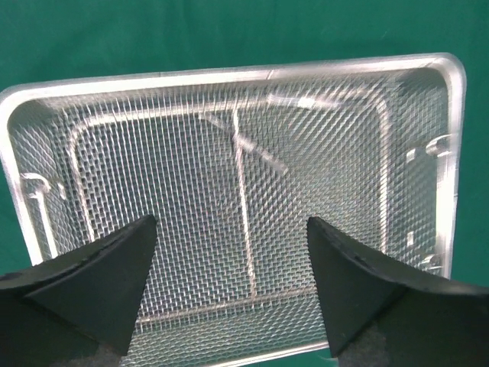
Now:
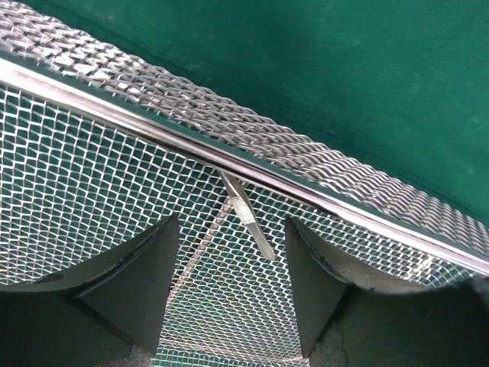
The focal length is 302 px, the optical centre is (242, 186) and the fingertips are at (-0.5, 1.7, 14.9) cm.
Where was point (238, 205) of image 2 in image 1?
[239, 140]
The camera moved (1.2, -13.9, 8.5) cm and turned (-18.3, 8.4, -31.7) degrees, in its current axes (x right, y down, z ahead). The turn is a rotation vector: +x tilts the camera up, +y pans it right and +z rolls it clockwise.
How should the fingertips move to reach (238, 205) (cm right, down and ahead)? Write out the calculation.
Same point in image 1: (239, 140)
Lens distortion: small
Without the rotation = (239, 140) rotated by (18.3, -8.4, 31.7) degrees = (250, 30)
Shift in y = 30 - 205 = -175 px
Pixels from centre = 30 - 186 = -156 px
Depth = (focal length * move down - pixels from centre * move ahead) / shift = (302 * (-13.9) - (-156) * 8.5) / (-175) = (-4197.8 - (-1326)) / (-175) = -2871.8 / (-175) = 16.4 cm
Right of the camera = (x - centre x) * depth / focal length = (238 - 242) * 16.4 / 302 = -0.2 cm
Down from the camera = (y - centre y) * depth / focal length = (205 - 186) * 16.4 / 302 = 1.0 cm
From the fingertips = (right, down, depth) - fingertips = (-0.2, 1.0, 16.4) - (-0.5, 1.7, 14.9) = (0.3, -0.7, 1.5) cm
Would closing now pinch that exact spot? maybe
